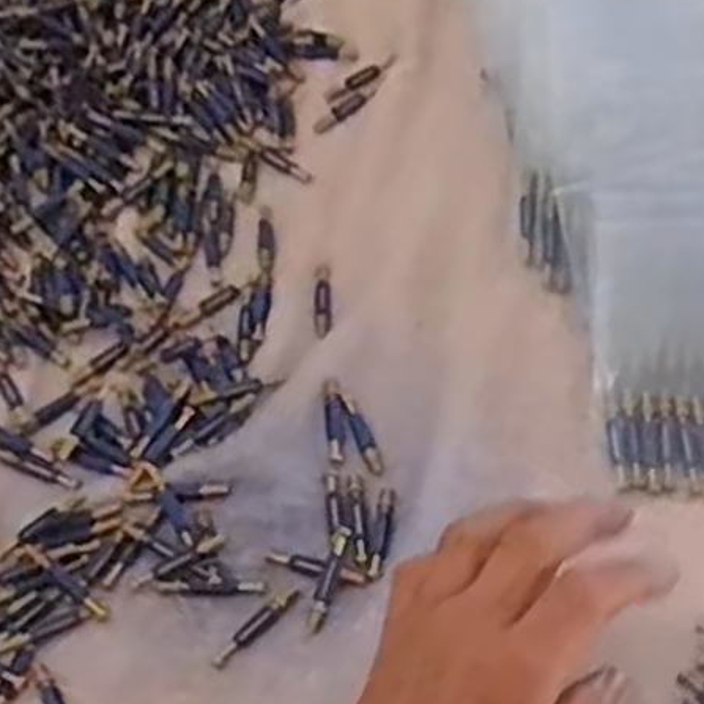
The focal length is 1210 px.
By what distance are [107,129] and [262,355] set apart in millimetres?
165

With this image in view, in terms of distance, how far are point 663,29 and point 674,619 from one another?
251 millimetres

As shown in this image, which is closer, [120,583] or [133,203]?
[120,583]

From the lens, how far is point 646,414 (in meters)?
0.46

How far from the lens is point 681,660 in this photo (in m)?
0.40

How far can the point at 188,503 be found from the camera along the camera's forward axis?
18.80 inches

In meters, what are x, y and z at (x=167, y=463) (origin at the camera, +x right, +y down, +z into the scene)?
(-0.072, 0.045, 0.487)

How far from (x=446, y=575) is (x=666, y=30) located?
26.9 centimetres

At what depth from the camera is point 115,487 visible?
484mm

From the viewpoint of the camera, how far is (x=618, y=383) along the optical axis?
1.525 ft

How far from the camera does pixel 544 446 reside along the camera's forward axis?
469 millimetres

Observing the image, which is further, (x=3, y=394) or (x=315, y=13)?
(x=315, y=13)

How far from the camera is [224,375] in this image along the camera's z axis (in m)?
0.51

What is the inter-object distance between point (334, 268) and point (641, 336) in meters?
0.15

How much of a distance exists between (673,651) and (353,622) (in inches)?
4.53

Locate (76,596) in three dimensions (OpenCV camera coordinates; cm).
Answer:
(-10.3, 9.2, 45.9)

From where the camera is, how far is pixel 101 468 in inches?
19.39

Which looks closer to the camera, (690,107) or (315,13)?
(690,107)

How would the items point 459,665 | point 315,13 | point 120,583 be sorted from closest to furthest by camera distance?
point 459,665 < point 120,583 < point 315,13

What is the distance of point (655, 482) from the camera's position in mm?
449

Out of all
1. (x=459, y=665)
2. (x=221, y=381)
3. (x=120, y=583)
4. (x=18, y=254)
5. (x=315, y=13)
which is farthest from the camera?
(x=315, y=13)

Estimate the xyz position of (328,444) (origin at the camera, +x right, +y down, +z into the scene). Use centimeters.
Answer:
(-0.9, 3.7, 48.5)

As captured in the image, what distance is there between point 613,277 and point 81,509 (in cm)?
22.7
